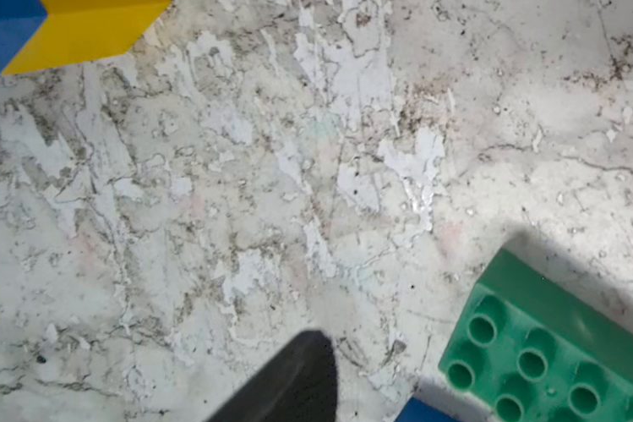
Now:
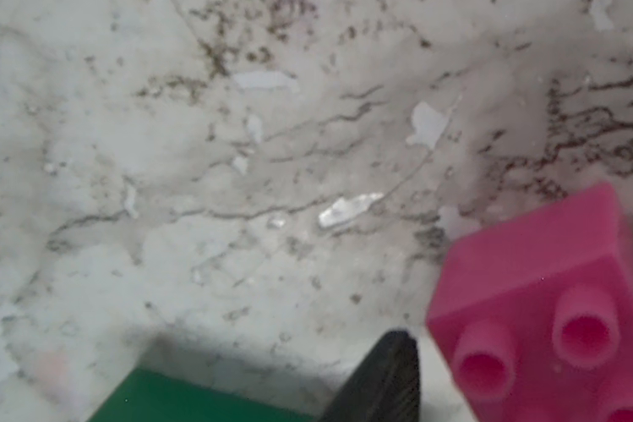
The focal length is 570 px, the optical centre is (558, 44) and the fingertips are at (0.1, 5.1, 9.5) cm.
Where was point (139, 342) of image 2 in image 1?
[509, 231]
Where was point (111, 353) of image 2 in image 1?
[490, 234]
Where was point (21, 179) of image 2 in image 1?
[478, 112]
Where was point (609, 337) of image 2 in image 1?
out of view
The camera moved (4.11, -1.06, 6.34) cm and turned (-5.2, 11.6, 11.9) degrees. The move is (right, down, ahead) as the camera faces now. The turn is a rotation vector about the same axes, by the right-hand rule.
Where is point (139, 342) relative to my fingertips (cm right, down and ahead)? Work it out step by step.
Match in image 1: (509, 231)
Lens distortion: small
Corrected for the turn = (509, 231) rotated by (5.2, -11.6, -11.9) degrees = (428, 198)
Disparity in x = 428 - 139 = 289 px
Pixels from centre = 428 - 558 = -130 px
Depth = (focal length * move right - pixels from centre * move ahead) / disparity = (570 * 4.11 - (-130) * 6.34) / 289 = (2342.7 - (-824.2)) / 289 = 3166.9 / 289 = 11.0 cm
Right of the camera: about -8.2 cm
Down from the camera: about 5.3 cm
Offset = (right, down, depth) - fingertips = (-8.2, 5.3, 11.0) - (0.1, 5.1, 9.5) = (-8.3, 0.2, 1.5) cm
If I closed now, would that point be between the fingertips? no
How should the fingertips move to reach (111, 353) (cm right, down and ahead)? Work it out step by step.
Match in image 1: (490, 234)
Lens distortion: small
Corrected for the turn = (490, 234) rotated by (5.2, -11.6, -11.9) degrees = (409, 206)
Disparity in x = 409 - 111 = 298 px
Pixels from centre = 409 - 558 = -149 px
Depth = (focal length * move right - pixels from centre * move ahead) / disparity = (570 * 4.11 - (-149) * 6.34) / 298 = (2342.7 - (-944.66)) / 298 = 3287.36 / 298 = 11.0 cm
Right of the camera: about -8.7 cm
Down from the camera: about 5.6 cm
Offset = (right, down, depth) - fingertips = (-8.7, 5.6, 11.0) - (0.1, 5.1, 9.5) = (-8.8, 0.5, 1.5) cm
If I closed now, would that point be between the fingertips? no
